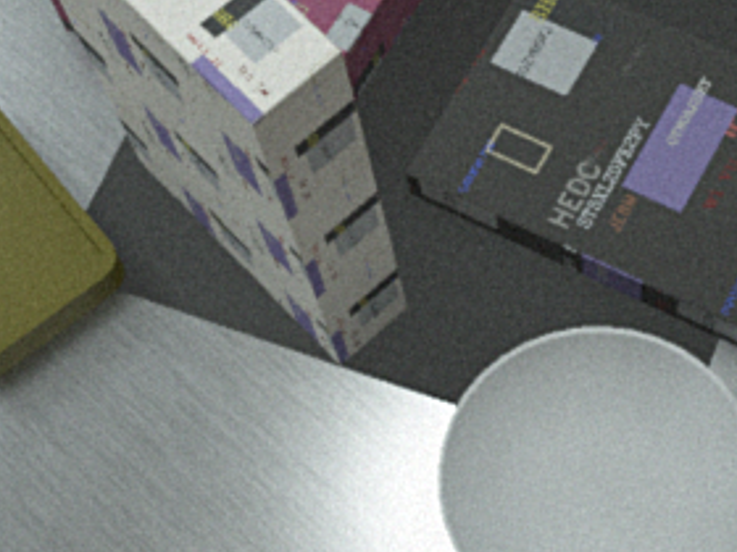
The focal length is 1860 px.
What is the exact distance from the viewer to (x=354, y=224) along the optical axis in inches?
38.25

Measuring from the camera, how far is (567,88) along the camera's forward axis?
1117 millimetres

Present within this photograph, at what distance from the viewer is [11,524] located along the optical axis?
1.07m

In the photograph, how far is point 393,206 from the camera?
1.13m

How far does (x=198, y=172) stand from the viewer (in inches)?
40.26

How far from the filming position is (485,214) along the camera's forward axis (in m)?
1.09

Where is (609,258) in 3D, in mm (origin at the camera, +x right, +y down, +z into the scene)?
(139, -10, 1067)

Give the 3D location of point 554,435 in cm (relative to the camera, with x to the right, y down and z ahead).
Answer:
(10.5, 9.1, 105.1)

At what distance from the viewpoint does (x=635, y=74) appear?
111.5 cm

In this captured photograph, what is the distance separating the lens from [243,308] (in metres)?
1.11

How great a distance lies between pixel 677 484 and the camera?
1.03 m
